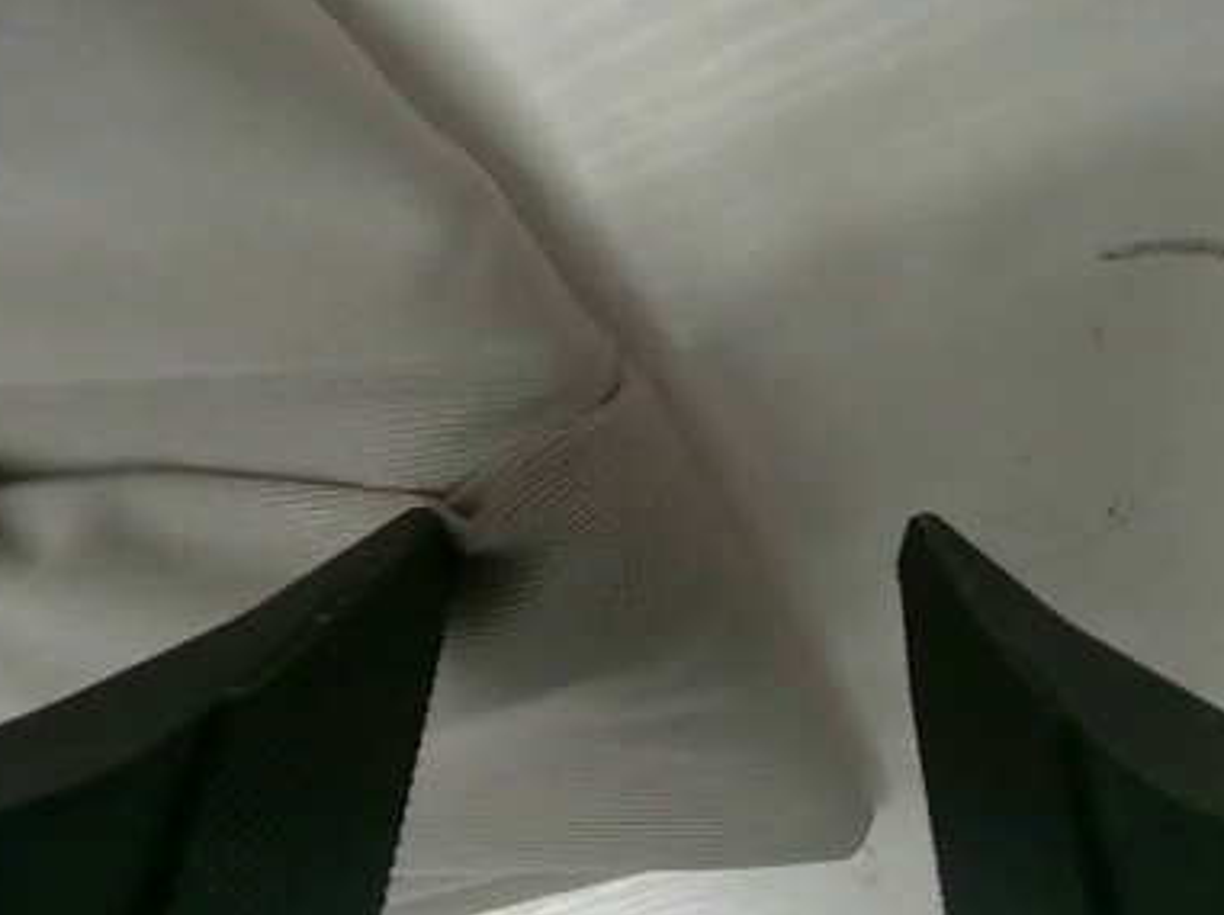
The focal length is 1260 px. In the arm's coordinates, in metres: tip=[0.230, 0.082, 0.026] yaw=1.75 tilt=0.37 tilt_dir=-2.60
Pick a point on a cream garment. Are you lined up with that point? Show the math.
Cream garment: pixel (104, 300)
Going straight down, the gripper lands at: (686, 483)
Error right in the image ≈ -0.067 m
Error up in the image ≈ 0.025 m
Image right, in the arm's axes = (cos(yaw), sin(yaw)) = (cos(1.75), sin(1.75)) = (-0.178, 0.984)
Image up, in the arm's axes = (-sin(yaw), cos(yaw)) = (-0.984, -0.178)
Move = error right · image right + error up · image up = -0.067 · (-0.178, 0.984) + 0.025 · (-0.984, -0.178) = (-0.013, -0.070) m
Goal = tip + move = (0.230, 0.082) + (-0.013, -0.070) = (0.217, 0.012) m
Distance to move = √((-0.013)² + (-0.070)²) = 0.071 m
Lined up (within 0.02 m)? 0.071 ≥ 0.02, so no
